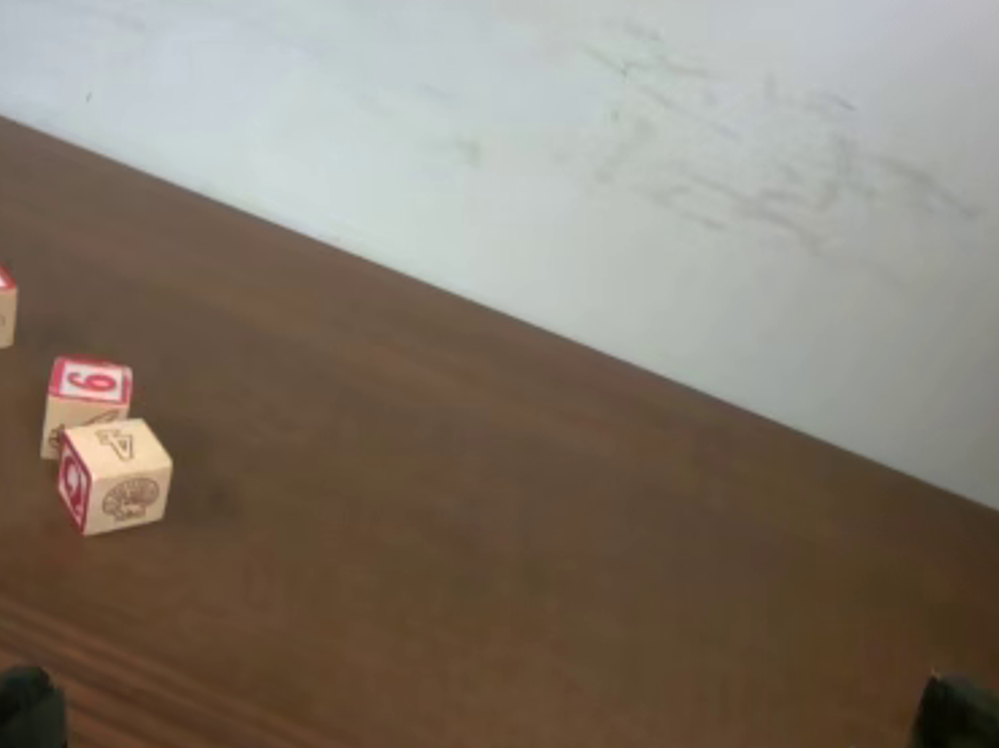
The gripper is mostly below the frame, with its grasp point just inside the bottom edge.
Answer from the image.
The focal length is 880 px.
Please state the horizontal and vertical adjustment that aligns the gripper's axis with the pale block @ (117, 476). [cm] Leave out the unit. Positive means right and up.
[-13.5, -8.9]
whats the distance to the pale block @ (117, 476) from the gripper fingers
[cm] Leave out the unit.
26.1
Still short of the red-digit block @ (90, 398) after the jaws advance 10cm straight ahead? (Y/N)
Y
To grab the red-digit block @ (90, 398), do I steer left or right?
left
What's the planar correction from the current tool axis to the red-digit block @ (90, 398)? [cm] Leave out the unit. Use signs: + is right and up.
[-15.8, -7.5]
